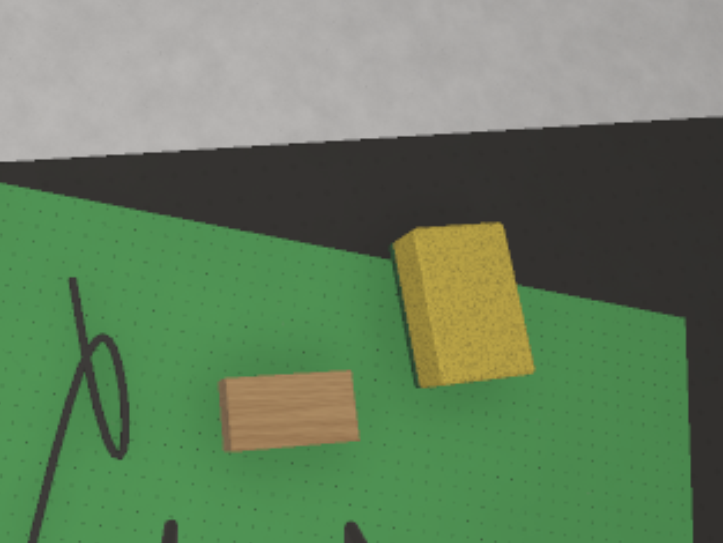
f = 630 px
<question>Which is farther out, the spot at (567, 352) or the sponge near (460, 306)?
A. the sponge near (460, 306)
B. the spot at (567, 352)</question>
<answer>B. the spot at (567, 352)</answer>
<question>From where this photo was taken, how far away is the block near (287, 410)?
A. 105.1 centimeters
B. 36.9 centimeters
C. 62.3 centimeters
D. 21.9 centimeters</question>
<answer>B. 36.9 centimeters</answer>
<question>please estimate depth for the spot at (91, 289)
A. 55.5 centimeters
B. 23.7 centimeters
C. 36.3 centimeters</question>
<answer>C. 36.3 centimeters</answer>
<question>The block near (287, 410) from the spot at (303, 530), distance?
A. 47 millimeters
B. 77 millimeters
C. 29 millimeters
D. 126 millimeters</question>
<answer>B. 77 millimeters</answer>
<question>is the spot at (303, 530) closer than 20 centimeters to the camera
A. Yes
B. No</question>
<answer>B. No</answer>
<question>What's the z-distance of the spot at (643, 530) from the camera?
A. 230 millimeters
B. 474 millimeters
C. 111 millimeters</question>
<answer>B. 474 millimeters</answer>
